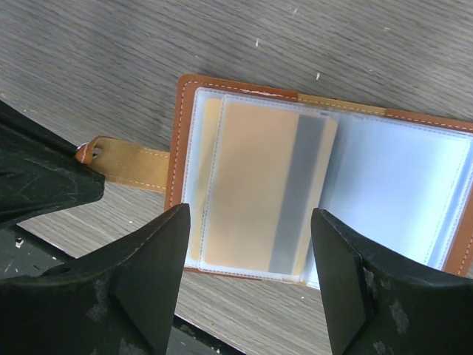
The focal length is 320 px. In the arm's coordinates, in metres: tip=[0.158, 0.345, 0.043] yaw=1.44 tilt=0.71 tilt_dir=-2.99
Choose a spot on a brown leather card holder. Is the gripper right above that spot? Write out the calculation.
Brown leather card holder: at (338, 185)
Going straight down, the gripper lands at: (253, 207)
Offset right in the picture ≈ 0.041 m
Offset up in the picture ≈ 0.011 m
Picture right, in the arm's axes = (cos(yaw), sin(yaw)) = (cos(1.44), sin(1.44)) = (0.130, 0.991)
Picture up, in the arm's axes = (-sin(yaw), cos(yaw)) = (-0.991, 0.130)
Move = offset right × picture right + offset up × picture up = 0.041 × (0.130, 0.991) + 0.011 × (-0.991, 0.130) = (-0.006, 0.042) m
Goal = tip + move = (0.158, 0.345) + (-0.006, 0.042) = (0.152, 0.387) m
Length of the move = √((-0.006)² + 0.042²) = 0.042 m
Lined up (within 0.02 m)? 0.042 ≥ 0.02, so no
